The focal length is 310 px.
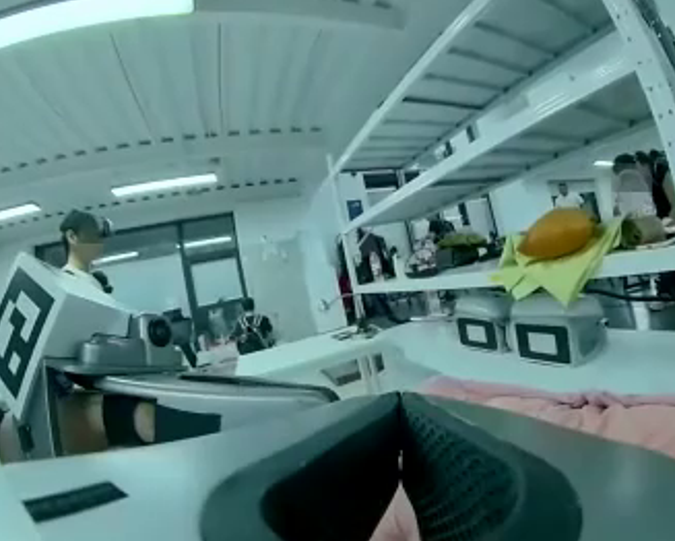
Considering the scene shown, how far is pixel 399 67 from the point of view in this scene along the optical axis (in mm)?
2179

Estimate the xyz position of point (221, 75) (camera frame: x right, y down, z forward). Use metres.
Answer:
(-0.971, -1.503, 2.196)

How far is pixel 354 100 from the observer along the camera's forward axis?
279.7cm

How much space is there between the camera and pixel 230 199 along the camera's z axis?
4.508m

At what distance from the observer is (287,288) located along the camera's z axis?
15.103ft

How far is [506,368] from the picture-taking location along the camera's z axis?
3.314 ft

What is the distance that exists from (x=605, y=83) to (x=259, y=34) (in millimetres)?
2163

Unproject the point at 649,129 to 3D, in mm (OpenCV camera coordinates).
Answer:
(1065, -491, 675)

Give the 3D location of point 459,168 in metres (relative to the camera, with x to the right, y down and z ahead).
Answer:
(0.408, -0.351, 0.965)

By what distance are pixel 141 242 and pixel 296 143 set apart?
2729 millimetres

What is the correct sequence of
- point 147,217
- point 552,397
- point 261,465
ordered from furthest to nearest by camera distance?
1. point 147,217
2. point 552,397
3. point 261,465

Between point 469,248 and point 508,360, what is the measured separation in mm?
623

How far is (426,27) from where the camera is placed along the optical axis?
5.544ft

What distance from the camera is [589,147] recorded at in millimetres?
918

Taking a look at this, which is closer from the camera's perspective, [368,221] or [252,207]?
[368,221]

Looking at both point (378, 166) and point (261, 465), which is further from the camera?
point (378, 166)

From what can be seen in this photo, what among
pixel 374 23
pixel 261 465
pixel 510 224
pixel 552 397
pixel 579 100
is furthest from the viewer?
pixel 510 224

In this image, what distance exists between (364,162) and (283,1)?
3.678 feet

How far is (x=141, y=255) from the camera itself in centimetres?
429.1

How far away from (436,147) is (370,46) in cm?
103.3

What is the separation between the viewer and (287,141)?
11.067 feet

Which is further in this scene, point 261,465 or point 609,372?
point 609,372

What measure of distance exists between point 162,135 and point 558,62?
3.356 metres
